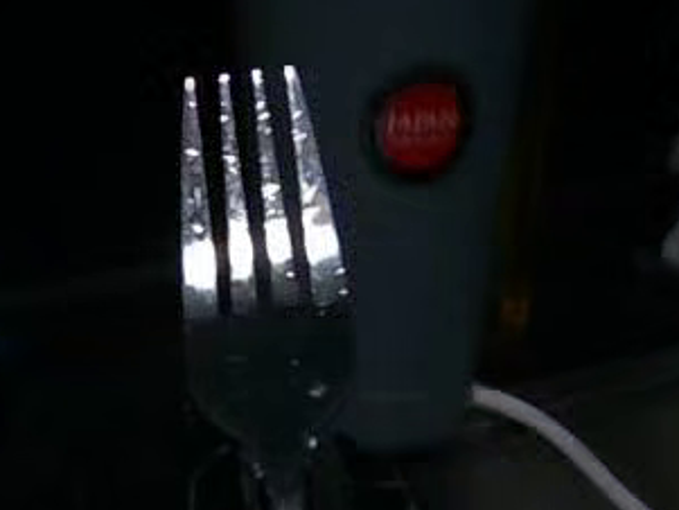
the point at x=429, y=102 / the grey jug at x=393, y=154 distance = 2.5 centimetres
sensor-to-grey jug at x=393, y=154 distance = 39.1 centimetres
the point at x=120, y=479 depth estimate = 44.3 centimetres
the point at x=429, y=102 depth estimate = 38.8 centimetres
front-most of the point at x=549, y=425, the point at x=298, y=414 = the point at x=298, y=414
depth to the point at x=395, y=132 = 38.8 centimetres
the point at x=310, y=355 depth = 10.6 centimetres
